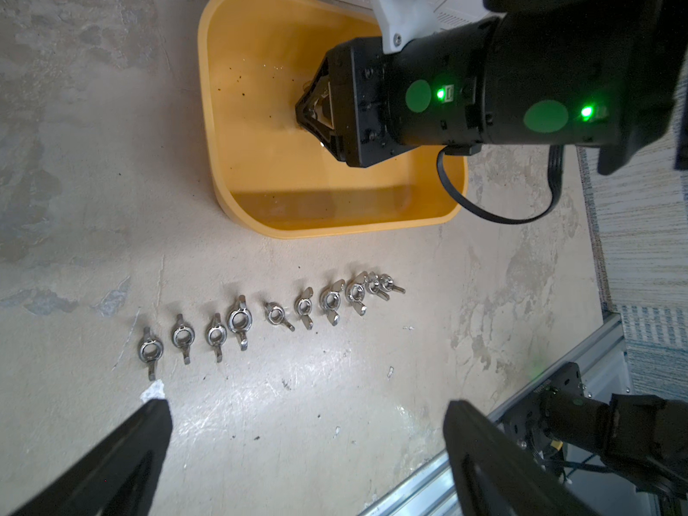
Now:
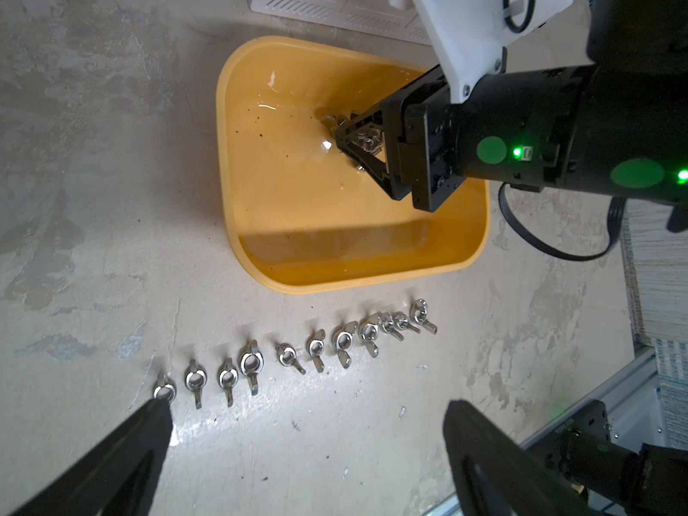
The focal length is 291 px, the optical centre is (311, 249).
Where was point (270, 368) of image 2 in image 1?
[259, 327]
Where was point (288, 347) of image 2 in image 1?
[276, 305]
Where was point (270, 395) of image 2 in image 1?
[259, 353]
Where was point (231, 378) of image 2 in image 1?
[220, 335]
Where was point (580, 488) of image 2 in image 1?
[559, 444]
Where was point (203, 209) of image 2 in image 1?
[186, 166]
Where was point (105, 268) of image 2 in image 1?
[85, 221]
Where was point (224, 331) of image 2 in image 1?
[211, 289]
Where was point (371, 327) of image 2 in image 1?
[358, 287]
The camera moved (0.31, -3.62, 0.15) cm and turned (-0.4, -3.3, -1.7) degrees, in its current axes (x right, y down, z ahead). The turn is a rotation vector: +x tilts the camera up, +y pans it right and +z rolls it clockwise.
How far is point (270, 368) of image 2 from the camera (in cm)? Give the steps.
In image 1: (259, 327)
Lens distortion: small, but non-square pixels can throw off triangulation
Depth ≈ 25.1 cm
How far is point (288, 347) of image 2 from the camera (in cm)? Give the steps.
In image 1: (276, 305)
Lens distortion: small, but non-square pixels can throw off triangulation
Depth ≈ 25.4 cm
